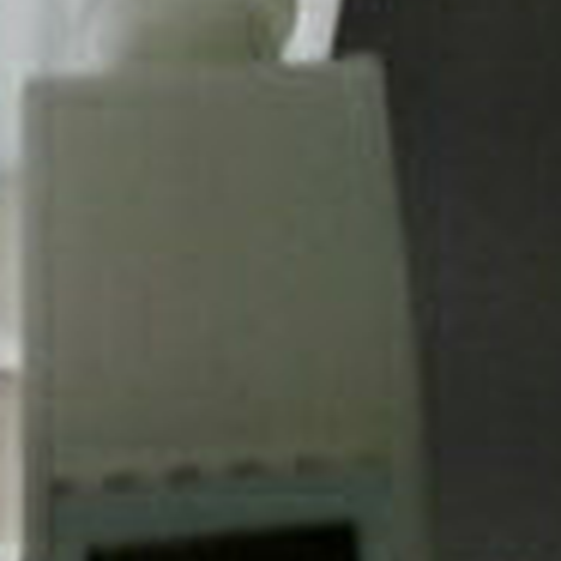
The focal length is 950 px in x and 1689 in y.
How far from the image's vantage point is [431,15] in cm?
18.3

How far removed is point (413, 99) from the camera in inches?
7.47

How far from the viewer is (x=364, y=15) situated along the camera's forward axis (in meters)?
0.180

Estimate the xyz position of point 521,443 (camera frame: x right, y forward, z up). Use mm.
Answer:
(55, 233, -21)

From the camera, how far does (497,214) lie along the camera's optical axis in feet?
0.673

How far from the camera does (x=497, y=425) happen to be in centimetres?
23.0

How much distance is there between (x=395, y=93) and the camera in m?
0.188

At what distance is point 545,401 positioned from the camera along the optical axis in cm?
22.9

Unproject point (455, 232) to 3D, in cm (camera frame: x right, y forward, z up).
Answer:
(3.6, 20.5, 0.6)

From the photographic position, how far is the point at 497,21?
7.36 inches

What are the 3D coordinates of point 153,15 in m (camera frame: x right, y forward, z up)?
(-0.011, 0.080, 0.013)

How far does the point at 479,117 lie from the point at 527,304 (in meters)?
0.034

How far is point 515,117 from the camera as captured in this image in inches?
7.74
